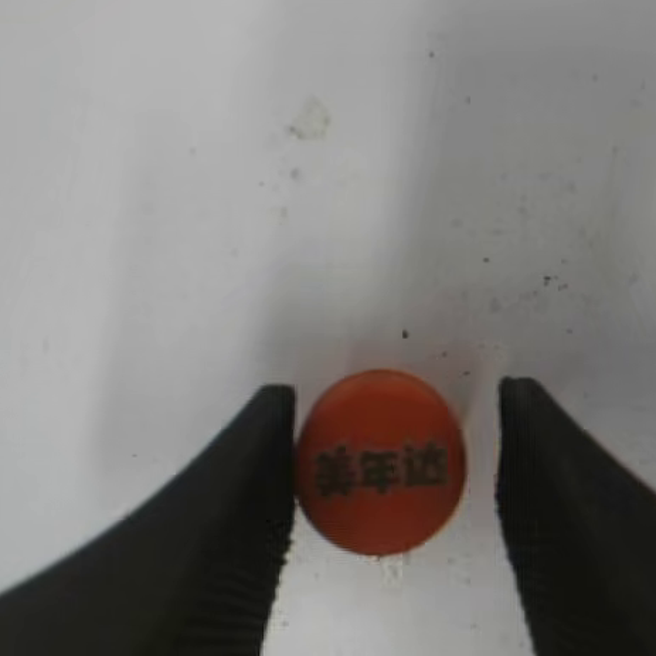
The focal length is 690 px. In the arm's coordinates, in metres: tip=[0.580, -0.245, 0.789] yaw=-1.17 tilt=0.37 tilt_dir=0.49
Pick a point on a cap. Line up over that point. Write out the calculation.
Cap: pixel (381, 462)
Spot straight below the gripper: (398, 436)
Offset right in the image ≈ -0.003 m
Offset up in the image ≈ -0.001 m
Image right, in the arm's axes = (cos(yaw), sin(yaw)) = (cos(-1.17), sin(-1.17)) = (0.390, -0.921)
Image up, in the arm's axes = (-sin(yaw), cos(yaw)) = (0.921, 0.390)
Move = offset right × image right + offset up × image up = -0.003 × (0.390, -0.921) + (-0.001) × (0.921, 0.390) = (-0.002, 0.002) m
Goal = tip + move = (0.580, -0.245) + (-0.002, 0.002) = (0.578, -0.243) m
Length of the move = √((-0.002)² + 0.002²) = 0.003 m
Lined up to begin with (within 0.02 m)? 0.003 < 0.02, so yes
